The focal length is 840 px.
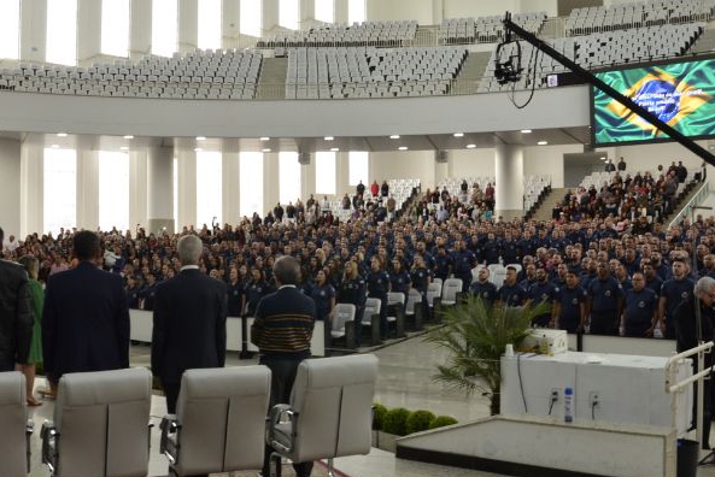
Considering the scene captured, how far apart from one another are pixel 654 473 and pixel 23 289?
4292 millimetres

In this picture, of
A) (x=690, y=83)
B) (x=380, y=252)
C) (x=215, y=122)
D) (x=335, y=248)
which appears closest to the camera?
(x=380, y=252)

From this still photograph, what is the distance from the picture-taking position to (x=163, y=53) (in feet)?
115

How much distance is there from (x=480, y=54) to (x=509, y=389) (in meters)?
23.7

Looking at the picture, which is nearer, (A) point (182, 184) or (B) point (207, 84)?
(B) point (207, 84)

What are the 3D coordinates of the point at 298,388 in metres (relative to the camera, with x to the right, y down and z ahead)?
(-0.38, 0.95, 5.31)

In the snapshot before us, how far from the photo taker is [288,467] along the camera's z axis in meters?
6.33

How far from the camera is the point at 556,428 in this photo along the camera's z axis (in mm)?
6111

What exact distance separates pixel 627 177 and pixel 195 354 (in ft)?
72.9

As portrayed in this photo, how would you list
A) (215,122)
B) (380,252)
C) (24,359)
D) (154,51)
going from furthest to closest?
1. (154,51)
2. (215,122)
3. (380,252)
4. (24,359)

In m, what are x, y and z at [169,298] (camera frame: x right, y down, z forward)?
(-1.23, 0.39, 5.41)

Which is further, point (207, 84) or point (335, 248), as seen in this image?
point (207, 84)

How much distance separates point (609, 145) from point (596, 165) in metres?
15.2

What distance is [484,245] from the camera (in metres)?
17.8

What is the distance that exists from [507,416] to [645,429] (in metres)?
0.98

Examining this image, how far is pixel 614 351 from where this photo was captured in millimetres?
10180

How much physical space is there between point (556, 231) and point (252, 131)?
449 inches

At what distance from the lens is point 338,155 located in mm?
38788

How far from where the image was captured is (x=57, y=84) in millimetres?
25139

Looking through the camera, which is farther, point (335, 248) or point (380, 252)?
point (335, 248)

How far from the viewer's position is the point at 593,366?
22.2 feet

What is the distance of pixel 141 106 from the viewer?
82.7ft

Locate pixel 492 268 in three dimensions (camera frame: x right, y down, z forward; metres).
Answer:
(2.60, 0.57, 16.38)
